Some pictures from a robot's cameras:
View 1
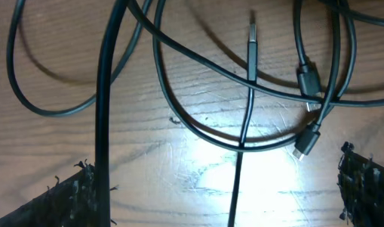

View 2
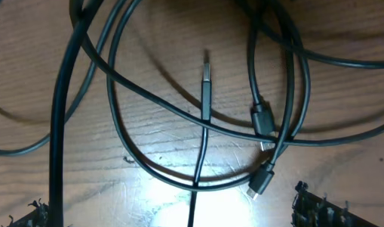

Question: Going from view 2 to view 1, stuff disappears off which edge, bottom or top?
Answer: top

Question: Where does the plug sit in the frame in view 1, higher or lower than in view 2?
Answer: higher

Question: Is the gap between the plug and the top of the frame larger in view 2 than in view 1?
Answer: yes

